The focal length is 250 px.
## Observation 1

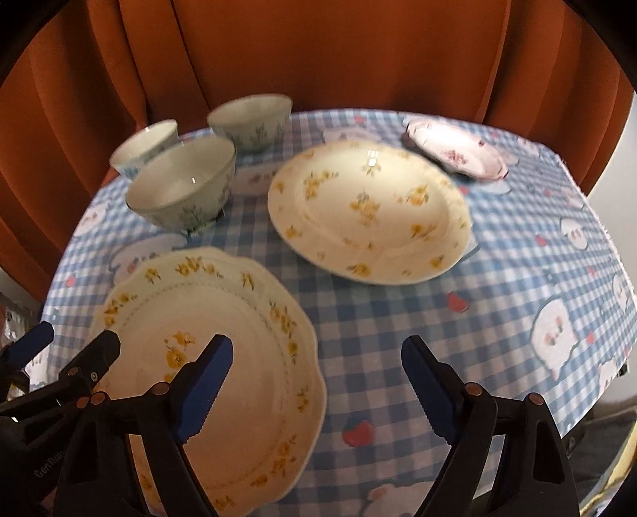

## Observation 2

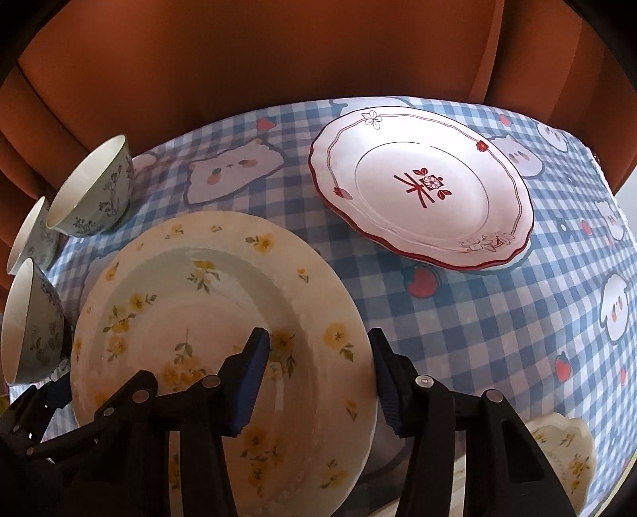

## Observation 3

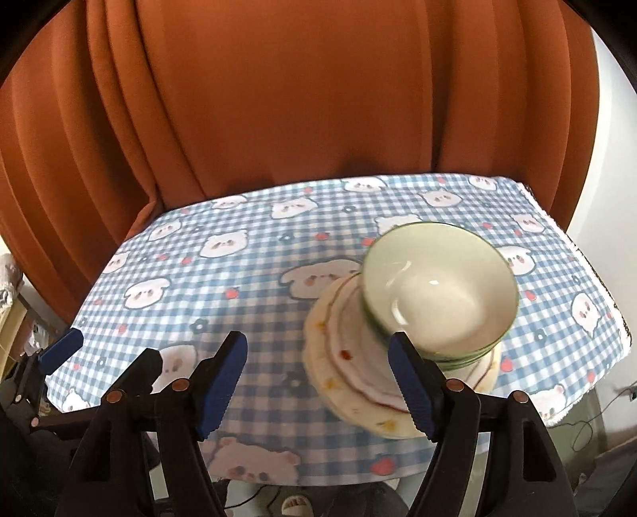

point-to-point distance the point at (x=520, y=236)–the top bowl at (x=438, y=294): 38 centimeters
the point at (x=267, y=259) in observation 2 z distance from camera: 12 centimeters
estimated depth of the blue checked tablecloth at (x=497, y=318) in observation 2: 13 centimeters
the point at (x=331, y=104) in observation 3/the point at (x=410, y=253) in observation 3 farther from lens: The point at (x=331, y=104) in observation 3
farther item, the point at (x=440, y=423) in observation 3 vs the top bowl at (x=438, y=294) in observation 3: The top bowl at (x=438, y=294) in observation 3
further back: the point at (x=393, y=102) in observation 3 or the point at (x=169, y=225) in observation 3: The point at (x=169, y=225) in observation 3
